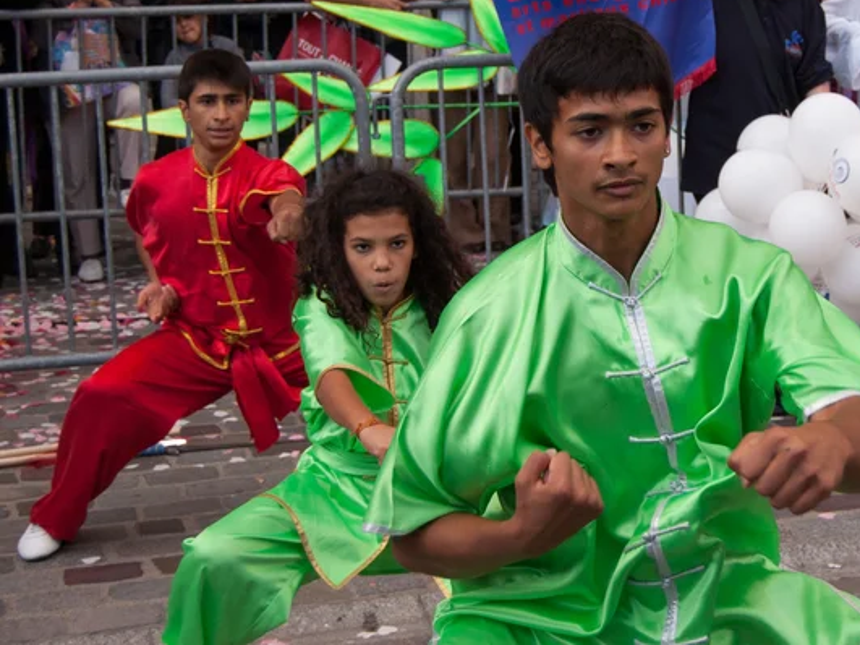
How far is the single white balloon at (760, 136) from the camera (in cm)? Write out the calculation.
Endpoints: (738, 139), (788, 139)
True size ≈ 17.6 cm
Size in the image = 788 - 738 = 50 px
Focal length ≈ 1820 px
Depth = focal length · true size / size in the image = 1820 · 17.6 / 50 = 640.6 cm
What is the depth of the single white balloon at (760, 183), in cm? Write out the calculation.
Endpoints: (729, 211), (785, 155)
True size ≈ 26.6 cm
Size in the image = √((785 - 729)² + (211 - 155)²) = 79 px
Depth = focal length · true size / size in the image = 1820 · 26.6 / 79 = 612.8 cm
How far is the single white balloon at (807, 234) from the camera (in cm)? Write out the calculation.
Endpoints: (779, 201), (837, 257)
True size ≈ 26.0 cm
Size in the image = √((837 - 779)² + (257 - 201)²) = 81 px
Depth = focal length · true size / size in the image = 1820 · 26.0 / 81 = 584.2 cm
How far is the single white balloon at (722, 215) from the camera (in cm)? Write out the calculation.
Endpoints: (695, 209), (766, 236)
True size ≈ 26.6 cm
Size in the image = √((766 - 695)² + (236 - 209)²) = 76 px
Depth = focal length · true size / size in the image = 1820 · 26.6 / 76 = 637.0 cm
